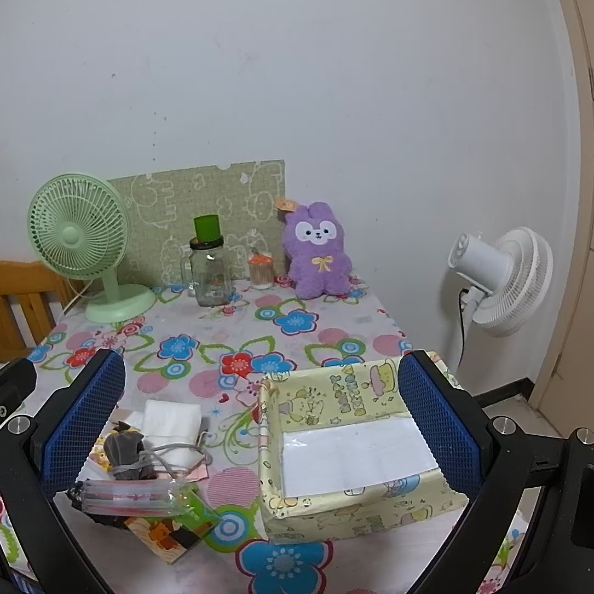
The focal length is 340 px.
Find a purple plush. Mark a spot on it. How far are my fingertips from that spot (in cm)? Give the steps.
Where the fingertips would meet: at (263, 350), depth: about 12.9 cm
Purple plush: at (313, 234), depth: about 72.0 cm
Ahead = object depth - fingertip depth = 72.0 - 12.9 = 59.1 cm
Right of the fingertips: about 11.2 cm
Down from the fingertips: about -8.6 cm
Total distance = sqrt(ahead^2 + right^2 + down^2) = sqrt(59.1^2 + 11.2^2 + (-8.6)^2) = 60.8 cm
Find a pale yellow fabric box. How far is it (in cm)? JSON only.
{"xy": [325, 397], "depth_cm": 33.3}
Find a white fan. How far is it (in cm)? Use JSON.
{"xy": [511, 274], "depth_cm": 64.6}
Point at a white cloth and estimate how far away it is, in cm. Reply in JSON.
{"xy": [170, 422], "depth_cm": 34.0}
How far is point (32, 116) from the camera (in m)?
0.678
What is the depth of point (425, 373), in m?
0.095
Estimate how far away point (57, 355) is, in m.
0.547
